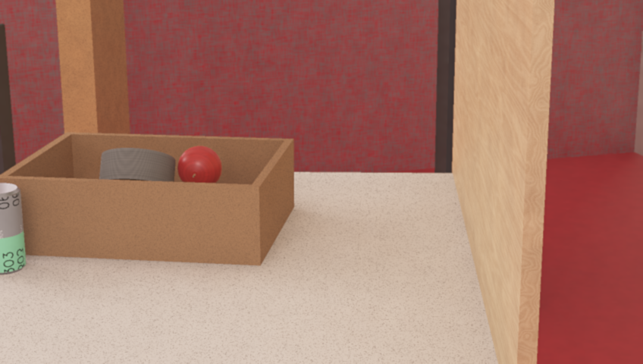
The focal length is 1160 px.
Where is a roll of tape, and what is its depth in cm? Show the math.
Location: (136, 165)
Endpoints: (100, 163), (175, 165)
Size in pixels = sqrt((175 - 100)^2 + (165 - 163)^2) = 75 px
Actual size: about 11.2 cm
Depth = focal length * actual size / size in pixels = 1160 * 11.2 / 75 = 173.2 cm
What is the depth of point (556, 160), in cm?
526.8
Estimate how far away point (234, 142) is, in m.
1.959
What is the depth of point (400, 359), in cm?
138.8
